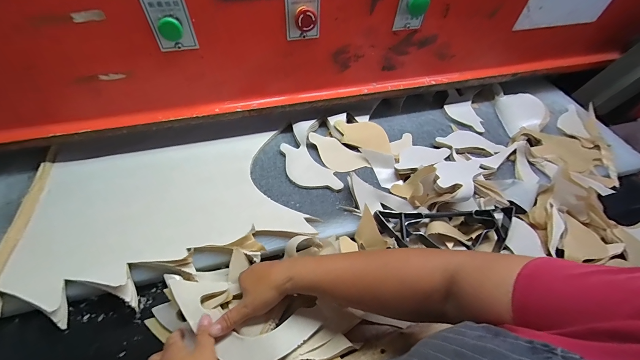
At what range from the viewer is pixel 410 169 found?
0.570 m

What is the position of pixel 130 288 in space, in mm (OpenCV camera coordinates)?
(-293, 167, 423)

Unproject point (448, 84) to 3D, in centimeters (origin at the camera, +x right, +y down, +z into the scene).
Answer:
(32.1, -23.8, 68.0)

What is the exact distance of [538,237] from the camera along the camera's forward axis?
0.519 m

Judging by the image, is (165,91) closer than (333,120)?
Yes

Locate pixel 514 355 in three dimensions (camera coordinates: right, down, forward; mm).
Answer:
(133, 120, 187)

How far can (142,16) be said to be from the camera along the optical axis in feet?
1.342

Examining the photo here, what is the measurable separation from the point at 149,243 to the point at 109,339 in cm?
15.0

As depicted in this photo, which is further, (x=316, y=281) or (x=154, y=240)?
(x=154, y=240)

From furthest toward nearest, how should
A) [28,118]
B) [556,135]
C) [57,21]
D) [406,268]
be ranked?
[556,135]
[28,118]
[57,21]
[406,268]

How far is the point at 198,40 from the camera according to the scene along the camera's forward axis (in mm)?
457

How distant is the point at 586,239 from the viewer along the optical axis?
515mm

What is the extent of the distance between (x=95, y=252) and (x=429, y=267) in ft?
1.751

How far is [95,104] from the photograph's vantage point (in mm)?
488

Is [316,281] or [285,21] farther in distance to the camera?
[285,21]

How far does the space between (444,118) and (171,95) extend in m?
0.636

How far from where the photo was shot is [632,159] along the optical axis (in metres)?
0.634

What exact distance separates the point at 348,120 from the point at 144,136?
0.446m

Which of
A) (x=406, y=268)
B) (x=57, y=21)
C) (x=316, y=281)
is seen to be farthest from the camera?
(x=57, y=21)

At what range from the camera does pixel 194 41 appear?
0.457 meters

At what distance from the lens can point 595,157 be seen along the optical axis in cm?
63.2

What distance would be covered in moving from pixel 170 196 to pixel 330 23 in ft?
1.522

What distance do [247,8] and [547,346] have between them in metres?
0.535
